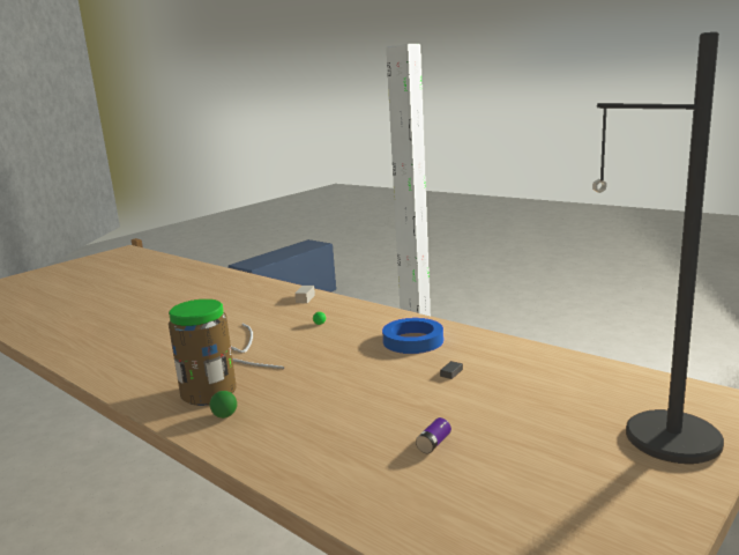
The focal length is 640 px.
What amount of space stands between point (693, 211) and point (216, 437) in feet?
2.17

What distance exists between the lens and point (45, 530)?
1.85 m

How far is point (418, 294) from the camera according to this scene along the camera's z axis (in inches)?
100.97

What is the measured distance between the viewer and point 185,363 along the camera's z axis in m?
0.95

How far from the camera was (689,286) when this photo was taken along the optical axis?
75.1 centimetres

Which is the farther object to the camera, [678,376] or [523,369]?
[523,369]

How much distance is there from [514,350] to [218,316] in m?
0.49

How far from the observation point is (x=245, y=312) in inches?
53.47

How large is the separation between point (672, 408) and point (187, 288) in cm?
110.8

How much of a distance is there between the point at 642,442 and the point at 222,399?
1.832 ft

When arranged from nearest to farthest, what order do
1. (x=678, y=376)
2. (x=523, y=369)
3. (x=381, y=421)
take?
(x=678, y=376) → (x=381, y=421) → (x=523, y=369)

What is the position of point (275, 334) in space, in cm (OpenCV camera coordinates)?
(-18.1, 11.0, 123.1)

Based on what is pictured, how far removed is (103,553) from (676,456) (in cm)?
156.4

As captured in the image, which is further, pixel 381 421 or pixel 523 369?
pixel 523 369

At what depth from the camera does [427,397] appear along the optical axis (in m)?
0.96

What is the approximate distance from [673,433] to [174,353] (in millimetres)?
690

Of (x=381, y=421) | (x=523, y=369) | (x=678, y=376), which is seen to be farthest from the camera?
(x=523, y=369)

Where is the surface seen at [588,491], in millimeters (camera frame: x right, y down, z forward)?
(245, 241, 734)

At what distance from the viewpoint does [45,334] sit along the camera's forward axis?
4.289 feet

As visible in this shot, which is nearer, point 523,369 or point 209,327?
point 209,327

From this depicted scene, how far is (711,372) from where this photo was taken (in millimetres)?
2534

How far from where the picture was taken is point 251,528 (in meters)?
1.81

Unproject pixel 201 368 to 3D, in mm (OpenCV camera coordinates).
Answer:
(-251, 136, 953)
